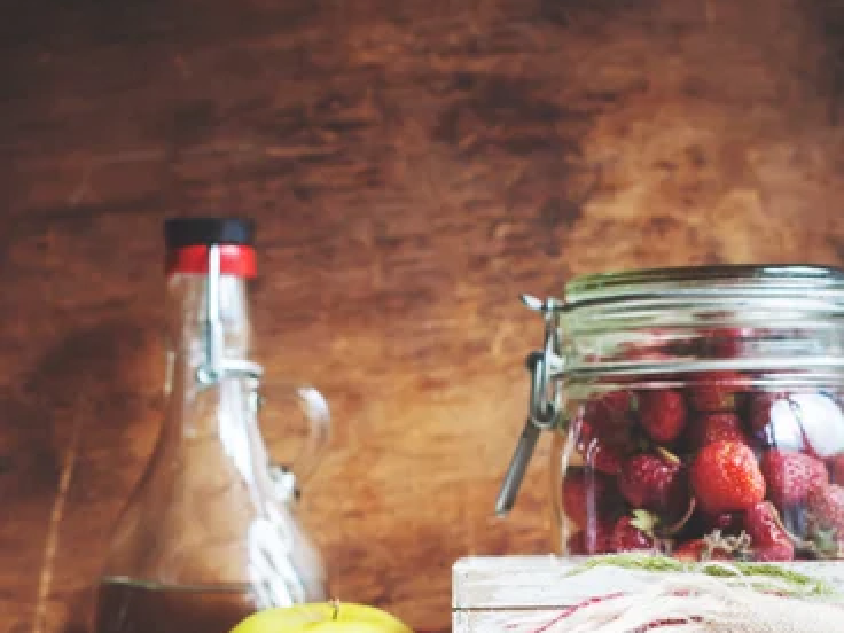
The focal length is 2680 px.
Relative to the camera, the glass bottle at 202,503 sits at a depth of one hundred two centimetres.
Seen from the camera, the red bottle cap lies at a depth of one hundred two centimetres.
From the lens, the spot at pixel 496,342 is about one hundred eleven centimetres away.
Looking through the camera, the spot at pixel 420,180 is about one hundred ten centimetres away.
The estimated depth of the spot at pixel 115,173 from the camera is one hundred ten centimetres.
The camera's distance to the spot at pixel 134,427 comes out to one hundred eleven centimetres.
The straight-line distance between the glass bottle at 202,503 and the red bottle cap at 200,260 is nine centimetres.
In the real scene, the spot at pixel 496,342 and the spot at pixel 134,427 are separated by fifteen centimetres, point to point.
